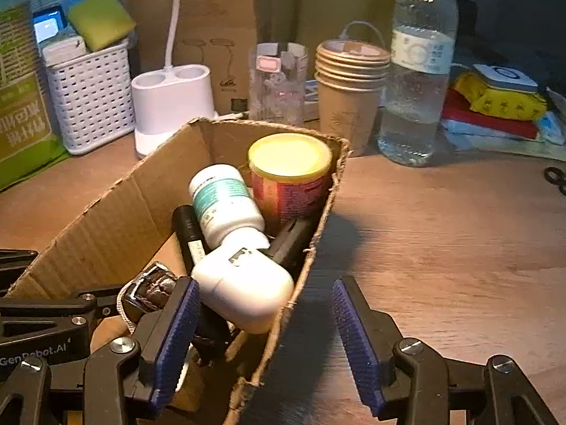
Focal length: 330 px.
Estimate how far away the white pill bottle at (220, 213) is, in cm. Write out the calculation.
Actual size: about 3.8 cm
Endpoints: (199, 221), (253, 201)
Size in pixels = sqrt((253 - 199)^2 + (221 - 201)^2) = 58 px
Depth = focal length * actual size / size in pixels = 330 * 3.8 / 58 = 21.6 cm
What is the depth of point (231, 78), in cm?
37.4
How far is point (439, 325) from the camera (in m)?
0.187
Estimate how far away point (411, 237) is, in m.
0.251
